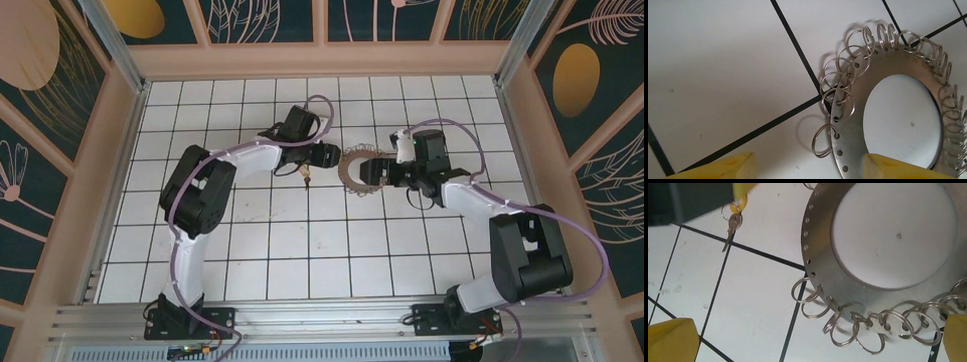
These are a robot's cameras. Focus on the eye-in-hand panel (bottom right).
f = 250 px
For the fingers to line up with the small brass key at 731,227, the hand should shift 0.088 m to the left.
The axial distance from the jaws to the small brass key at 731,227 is 0.169 m.
